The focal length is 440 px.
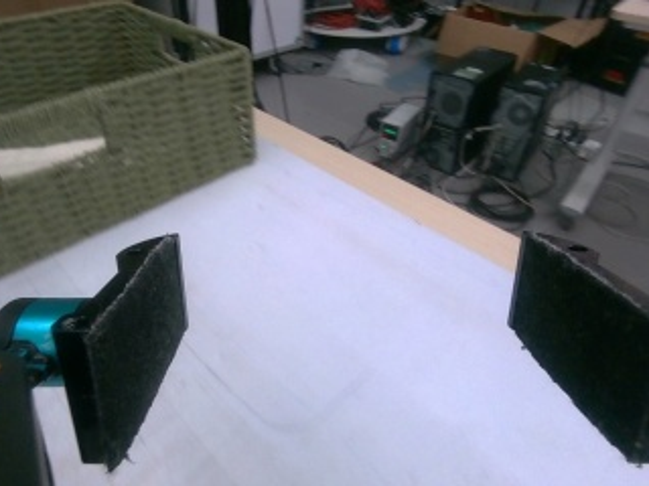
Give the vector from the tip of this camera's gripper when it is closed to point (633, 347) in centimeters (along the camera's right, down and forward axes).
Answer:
(4.4, 1.0, -4.4)

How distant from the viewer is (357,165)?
0.522 m

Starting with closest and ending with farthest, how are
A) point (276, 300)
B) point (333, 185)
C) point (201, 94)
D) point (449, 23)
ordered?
point (276, 300), point (201, 94), point (333, 185), point (449, 23)

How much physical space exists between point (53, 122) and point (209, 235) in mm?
148

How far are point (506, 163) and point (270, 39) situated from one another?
136.4 cm

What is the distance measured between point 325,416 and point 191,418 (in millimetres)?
81

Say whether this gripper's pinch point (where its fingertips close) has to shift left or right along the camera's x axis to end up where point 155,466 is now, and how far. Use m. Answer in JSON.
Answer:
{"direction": "left", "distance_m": 0.097}

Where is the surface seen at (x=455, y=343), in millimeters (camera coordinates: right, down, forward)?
(91, 71, 315)

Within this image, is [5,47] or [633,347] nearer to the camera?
[633,347]

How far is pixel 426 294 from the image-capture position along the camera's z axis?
0.347 metres

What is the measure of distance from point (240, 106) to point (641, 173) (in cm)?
194.5

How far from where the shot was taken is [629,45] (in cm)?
228.0

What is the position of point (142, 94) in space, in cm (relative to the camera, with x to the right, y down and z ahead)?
(-14.9, -12.3, 35.4)

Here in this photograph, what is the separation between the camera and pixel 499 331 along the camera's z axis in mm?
324

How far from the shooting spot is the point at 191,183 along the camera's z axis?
431mm

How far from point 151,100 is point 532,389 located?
36.0cm

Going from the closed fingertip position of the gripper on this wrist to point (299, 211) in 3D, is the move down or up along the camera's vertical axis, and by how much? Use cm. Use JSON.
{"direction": "up", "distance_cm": 3.6}

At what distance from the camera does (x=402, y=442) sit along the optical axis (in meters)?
0.258

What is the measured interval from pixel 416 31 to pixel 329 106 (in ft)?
4.210

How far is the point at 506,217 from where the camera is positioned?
1540 mm

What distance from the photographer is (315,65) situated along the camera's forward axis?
2.590 m

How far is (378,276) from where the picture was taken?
1.180 feet

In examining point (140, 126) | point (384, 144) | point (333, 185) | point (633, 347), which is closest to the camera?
point (633, 347)

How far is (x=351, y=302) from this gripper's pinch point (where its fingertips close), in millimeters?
228

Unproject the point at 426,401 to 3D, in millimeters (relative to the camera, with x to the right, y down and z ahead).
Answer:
(64, 99, 279)

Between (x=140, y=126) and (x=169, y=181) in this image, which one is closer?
(x=140, y=126)

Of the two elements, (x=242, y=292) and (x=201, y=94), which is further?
(x=201, y=94)
